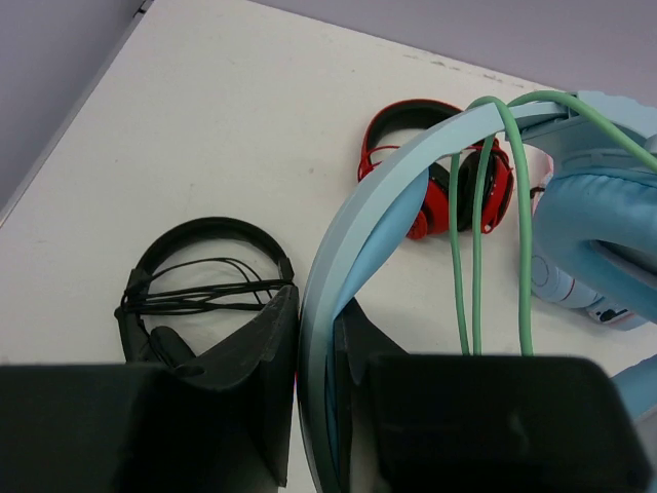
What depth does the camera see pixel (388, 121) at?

48.0 cm.

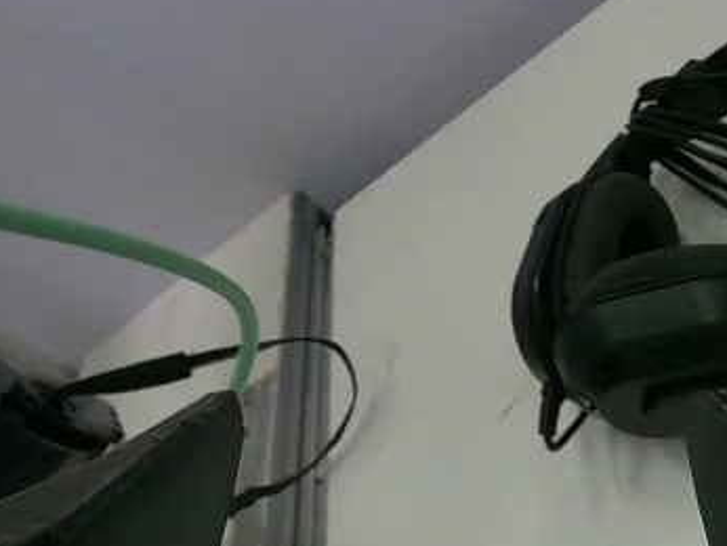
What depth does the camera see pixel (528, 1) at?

55.6 cm.

